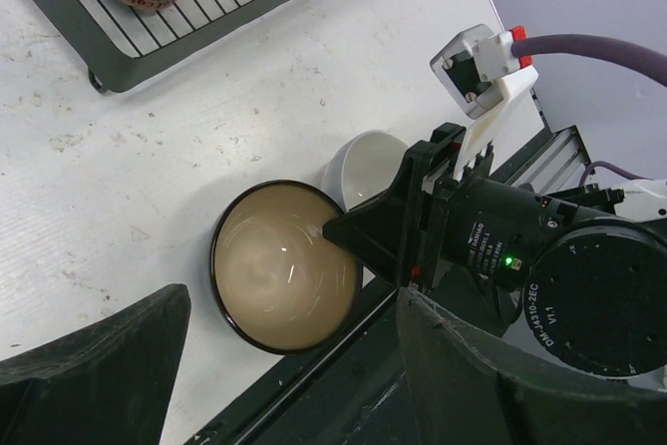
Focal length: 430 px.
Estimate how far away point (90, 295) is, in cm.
29.1
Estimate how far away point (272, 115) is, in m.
0.40
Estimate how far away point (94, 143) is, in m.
0.31
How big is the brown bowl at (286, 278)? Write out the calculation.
Real size ≈ 12.2 cm
Edges: (256, 186), (310, 349)
Size in pixels = √((310 − 256)² + (349 − 186)²) = 172 px
